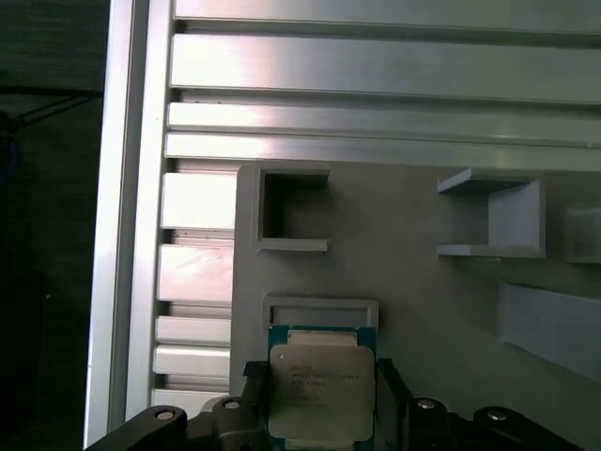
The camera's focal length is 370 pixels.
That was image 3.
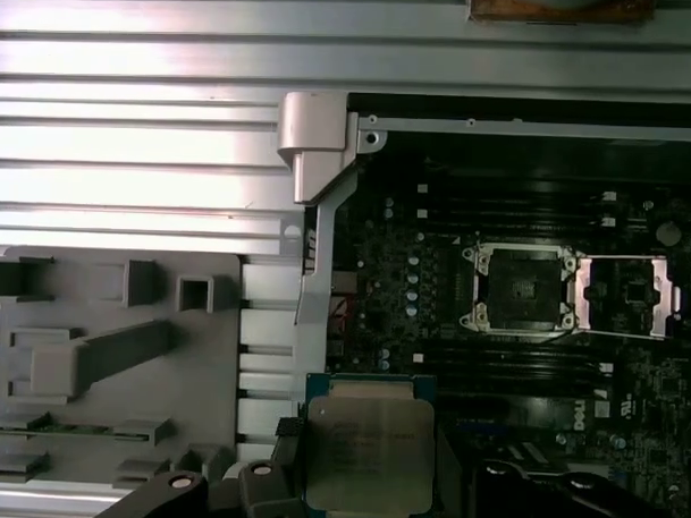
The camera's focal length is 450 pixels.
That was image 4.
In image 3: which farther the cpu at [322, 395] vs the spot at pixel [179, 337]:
the spot at pixel [179, 337]
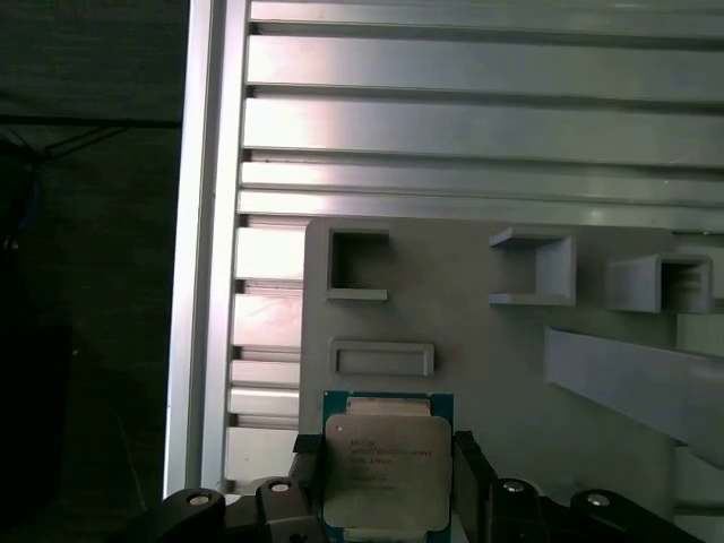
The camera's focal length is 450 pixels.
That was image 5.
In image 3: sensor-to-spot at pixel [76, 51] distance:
110.2 centimetres
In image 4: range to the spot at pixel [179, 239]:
40.5 centimetres
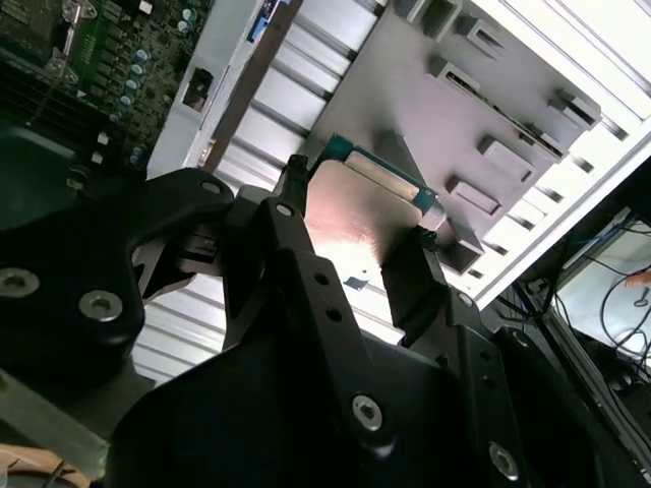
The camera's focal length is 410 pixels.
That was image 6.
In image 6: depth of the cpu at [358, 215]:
14.7 centimetres
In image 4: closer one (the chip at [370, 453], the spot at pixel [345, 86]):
the chip at [370, 453]
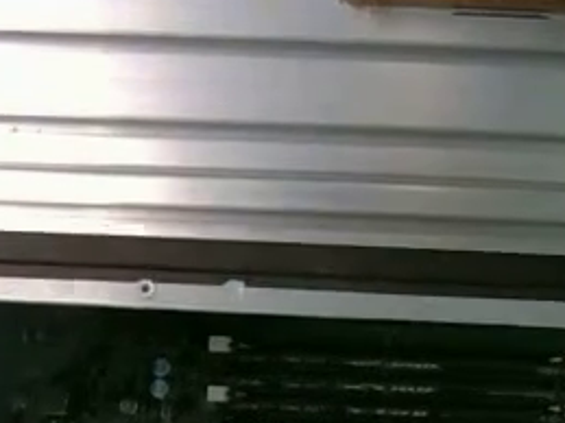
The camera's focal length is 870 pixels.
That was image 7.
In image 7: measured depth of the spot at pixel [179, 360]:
37.0 centimetres
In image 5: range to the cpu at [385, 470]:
15.0 centimetres
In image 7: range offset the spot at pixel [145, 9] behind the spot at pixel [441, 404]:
7.6 centimetres
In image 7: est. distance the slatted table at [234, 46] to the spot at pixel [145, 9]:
4.6 centimetres
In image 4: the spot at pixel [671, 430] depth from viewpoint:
36.5 centimetres
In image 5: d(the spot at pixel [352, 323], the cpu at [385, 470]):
11.8 centimetres
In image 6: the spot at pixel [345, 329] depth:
7.6 centimetres
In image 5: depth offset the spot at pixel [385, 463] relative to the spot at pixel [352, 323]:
-11.1 centimetres
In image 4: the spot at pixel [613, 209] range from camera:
35.3 centimetres
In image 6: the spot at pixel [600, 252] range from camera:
132.4 centimetres
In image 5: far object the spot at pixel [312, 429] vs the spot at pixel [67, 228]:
the spot at pixel [67, 228]
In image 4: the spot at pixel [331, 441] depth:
15.0 centimetres
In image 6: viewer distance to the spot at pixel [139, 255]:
8.3 centimetres
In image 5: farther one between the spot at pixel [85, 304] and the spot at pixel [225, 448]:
the spot at pixel [85, 304]
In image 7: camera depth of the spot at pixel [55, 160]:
42.0 centimetres
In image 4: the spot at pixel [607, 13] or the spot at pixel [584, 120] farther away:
the spot at pixel [607, 13]
